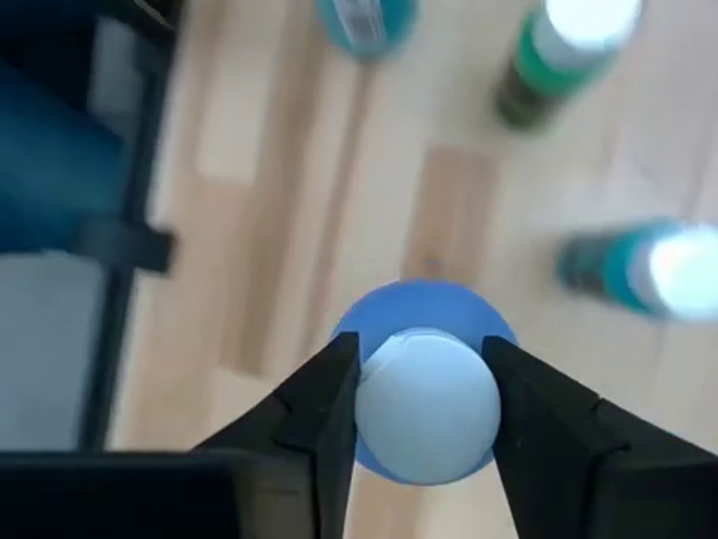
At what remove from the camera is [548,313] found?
0.243 meters

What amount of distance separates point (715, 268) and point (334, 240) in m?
0.169

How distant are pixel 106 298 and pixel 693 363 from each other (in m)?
0.313

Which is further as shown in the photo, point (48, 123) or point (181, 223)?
point (48, 123)

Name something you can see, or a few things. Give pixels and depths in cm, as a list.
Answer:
- blue bottle (418, 393): 8.7 cm

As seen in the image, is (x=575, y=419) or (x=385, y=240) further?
(x=385, y=240)

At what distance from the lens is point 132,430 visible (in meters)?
0.277

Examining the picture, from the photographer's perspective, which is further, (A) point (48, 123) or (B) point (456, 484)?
(A) point (48, 123)

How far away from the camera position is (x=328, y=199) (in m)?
0.258

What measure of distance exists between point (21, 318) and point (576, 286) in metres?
1.086

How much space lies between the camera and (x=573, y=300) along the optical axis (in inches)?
9.50

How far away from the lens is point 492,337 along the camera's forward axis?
103mm

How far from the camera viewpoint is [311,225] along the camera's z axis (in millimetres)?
259

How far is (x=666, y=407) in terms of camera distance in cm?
23.6

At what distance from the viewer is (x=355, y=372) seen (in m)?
0.089

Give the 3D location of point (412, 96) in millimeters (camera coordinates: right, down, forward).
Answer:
(28, -89, 250)

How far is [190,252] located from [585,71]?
0.684 feet

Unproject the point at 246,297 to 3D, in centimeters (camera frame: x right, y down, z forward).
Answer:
(-6.1, 1.5, 26.6)
